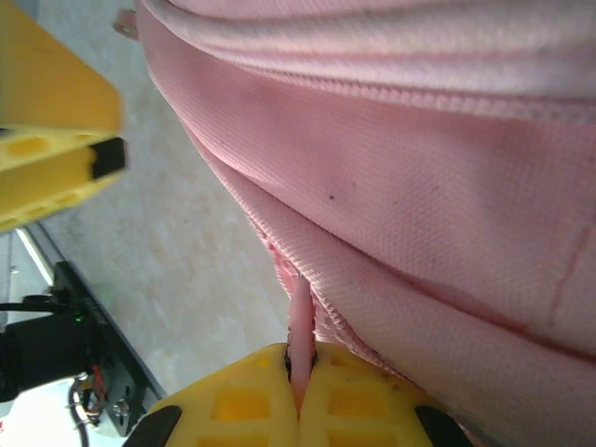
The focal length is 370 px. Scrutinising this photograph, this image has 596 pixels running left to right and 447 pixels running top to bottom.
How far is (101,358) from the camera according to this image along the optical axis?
33.7cm

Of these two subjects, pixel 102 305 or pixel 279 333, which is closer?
pixel 279 333

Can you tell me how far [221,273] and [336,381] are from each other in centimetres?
16.5

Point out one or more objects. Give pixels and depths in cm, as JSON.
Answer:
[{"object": "thin pink strap", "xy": [300, 312], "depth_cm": 8.8}]

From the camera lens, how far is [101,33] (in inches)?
12.48

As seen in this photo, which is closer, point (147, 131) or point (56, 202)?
point (56, 202)

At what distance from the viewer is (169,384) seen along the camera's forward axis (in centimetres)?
27.6

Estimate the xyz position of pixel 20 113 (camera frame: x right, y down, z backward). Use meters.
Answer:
(-0.068, -0.028, -0.088)

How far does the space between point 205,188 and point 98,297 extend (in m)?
0.20

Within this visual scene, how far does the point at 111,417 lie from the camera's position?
33.1 cm

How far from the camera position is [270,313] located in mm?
201

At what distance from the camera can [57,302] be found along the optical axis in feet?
1.26

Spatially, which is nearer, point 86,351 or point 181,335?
point 181,335

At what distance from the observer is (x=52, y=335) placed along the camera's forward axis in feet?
1.04

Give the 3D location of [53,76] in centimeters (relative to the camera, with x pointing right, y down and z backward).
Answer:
(-6.6, -4.1, -9.8)

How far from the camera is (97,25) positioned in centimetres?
32.0

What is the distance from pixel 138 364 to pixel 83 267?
0.13m

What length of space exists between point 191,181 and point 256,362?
0.601ft
